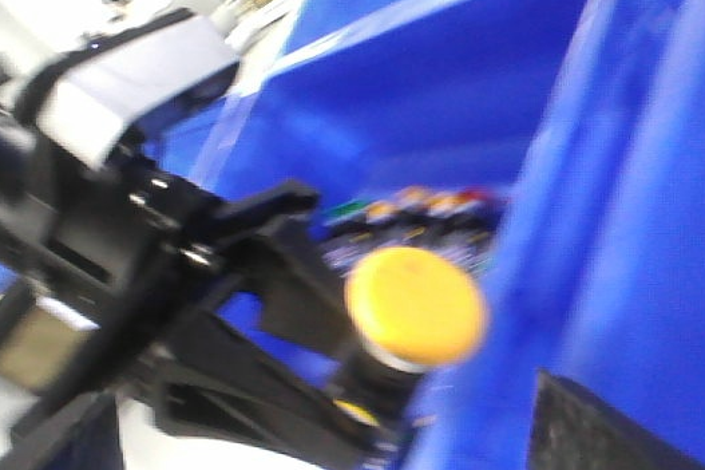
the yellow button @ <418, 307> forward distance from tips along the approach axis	0.06 m
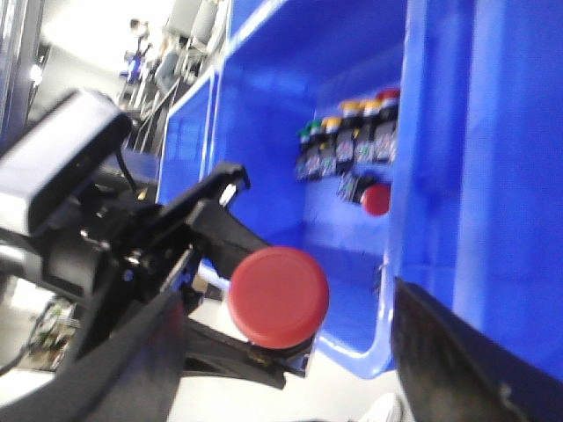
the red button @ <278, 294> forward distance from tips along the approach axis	0.04 m
